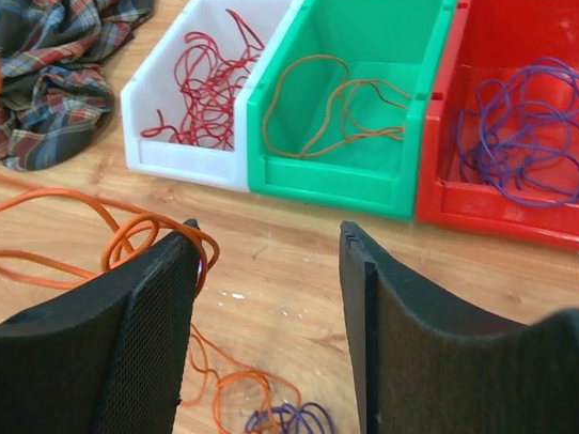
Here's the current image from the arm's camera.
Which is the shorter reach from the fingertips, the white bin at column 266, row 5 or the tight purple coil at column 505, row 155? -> The tight purple coil
